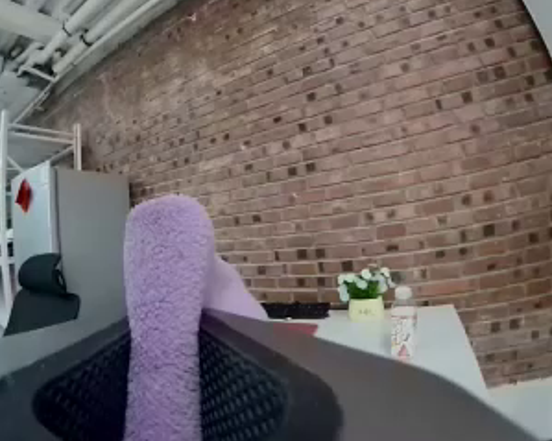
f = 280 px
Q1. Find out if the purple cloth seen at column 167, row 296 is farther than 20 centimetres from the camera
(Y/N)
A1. N.

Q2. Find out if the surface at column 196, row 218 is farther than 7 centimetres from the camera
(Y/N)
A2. Y.

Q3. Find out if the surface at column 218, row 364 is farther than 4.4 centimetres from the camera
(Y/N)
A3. Y.

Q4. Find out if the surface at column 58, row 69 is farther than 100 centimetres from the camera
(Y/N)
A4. Y.

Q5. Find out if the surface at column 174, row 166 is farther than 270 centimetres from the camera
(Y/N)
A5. N.

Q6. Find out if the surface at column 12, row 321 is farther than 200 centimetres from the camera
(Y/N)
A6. N.

